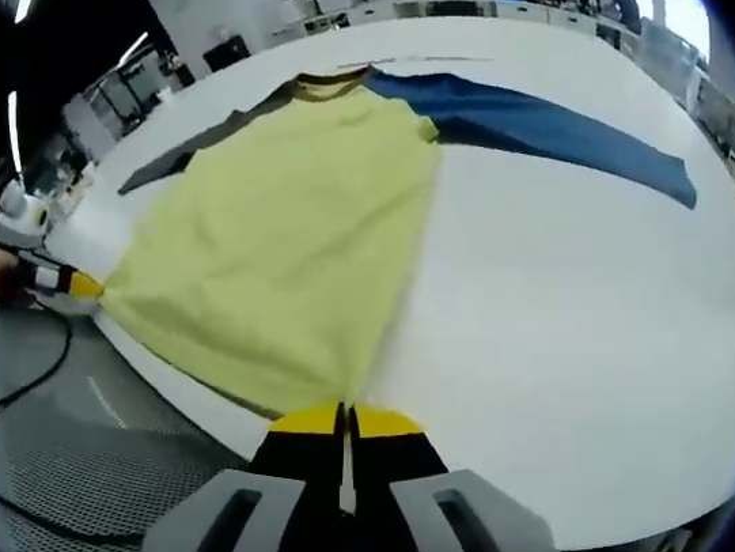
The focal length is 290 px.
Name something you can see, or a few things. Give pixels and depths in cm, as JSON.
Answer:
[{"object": "white table", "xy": [571, 318], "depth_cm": 12.8}, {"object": "garment", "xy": [285, 244], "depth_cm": 20.0}]

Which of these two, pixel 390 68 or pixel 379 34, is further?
pixel 379 34

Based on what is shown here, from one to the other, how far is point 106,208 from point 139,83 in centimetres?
692.1

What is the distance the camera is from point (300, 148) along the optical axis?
0.27 meters

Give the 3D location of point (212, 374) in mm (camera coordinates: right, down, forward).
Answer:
(-102, 66, 164)

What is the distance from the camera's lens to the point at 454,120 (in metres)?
0.23

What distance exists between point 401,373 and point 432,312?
0.123ft

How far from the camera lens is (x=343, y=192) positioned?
0.710 feet

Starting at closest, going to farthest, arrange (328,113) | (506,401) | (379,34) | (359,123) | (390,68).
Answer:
(506,401) < (359,123) < (328,113) < (390,68) < (379,34)

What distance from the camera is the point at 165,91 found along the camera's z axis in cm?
109.2

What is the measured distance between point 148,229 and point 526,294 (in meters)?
0.40

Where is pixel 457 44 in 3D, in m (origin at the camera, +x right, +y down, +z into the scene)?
(0.189, -0.460, 0.416)

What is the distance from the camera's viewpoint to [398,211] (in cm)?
19.2

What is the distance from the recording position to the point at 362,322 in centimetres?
15.6

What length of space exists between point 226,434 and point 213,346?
0.06 m

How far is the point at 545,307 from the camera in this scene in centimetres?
13.7

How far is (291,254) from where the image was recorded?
0.633 ft

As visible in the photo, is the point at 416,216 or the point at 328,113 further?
the point at 328,113
